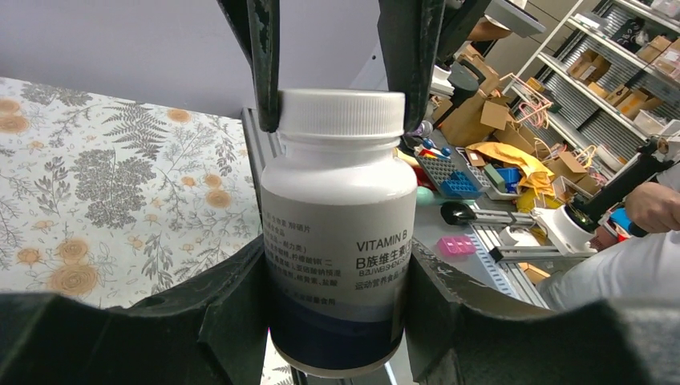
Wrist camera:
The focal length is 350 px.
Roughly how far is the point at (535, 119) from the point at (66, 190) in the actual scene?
3985 mm
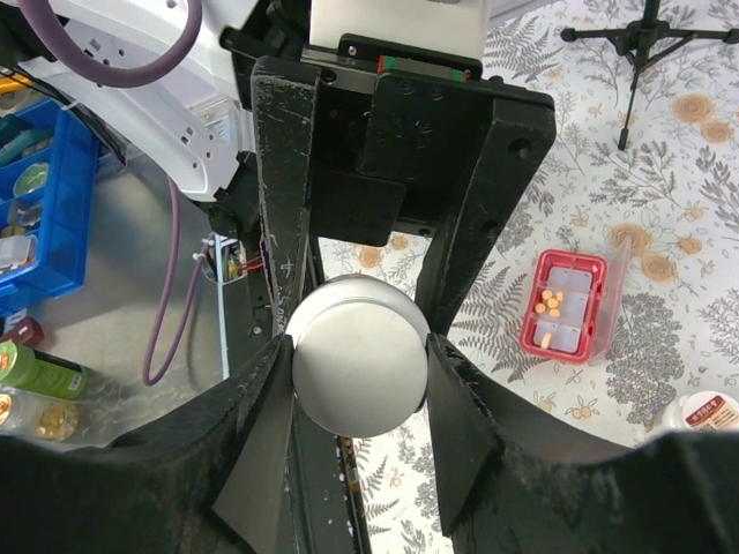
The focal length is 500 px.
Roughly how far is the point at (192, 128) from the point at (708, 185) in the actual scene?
529 mm
